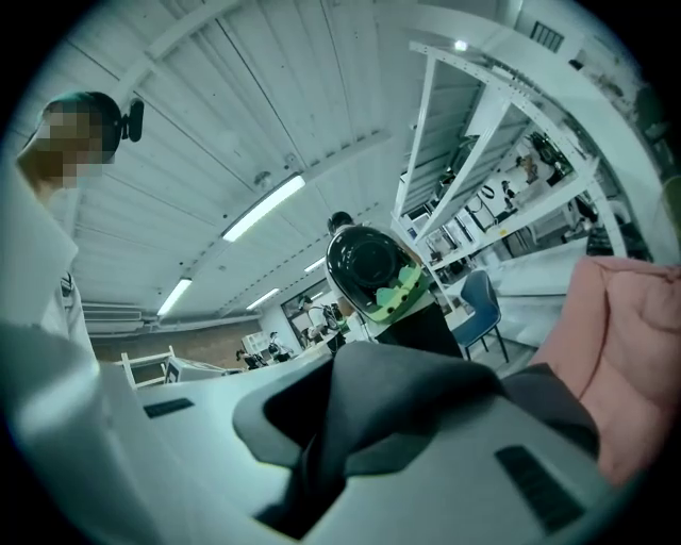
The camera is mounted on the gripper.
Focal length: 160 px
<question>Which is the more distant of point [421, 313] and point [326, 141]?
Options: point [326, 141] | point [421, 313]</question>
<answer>point [326, 141]</answer>
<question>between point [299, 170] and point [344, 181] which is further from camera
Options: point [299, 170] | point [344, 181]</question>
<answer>point [344, 181]</answer>
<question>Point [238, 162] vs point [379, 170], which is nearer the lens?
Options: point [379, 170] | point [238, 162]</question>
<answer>point [238, 162]</answer>
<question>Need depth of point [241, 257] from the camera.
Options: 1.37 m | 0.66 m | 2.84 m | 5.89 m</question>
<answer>2.84 m</answer>
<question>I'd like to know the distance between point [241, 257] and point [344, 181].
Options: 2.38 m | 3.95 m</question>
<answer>2.38 m</answer>
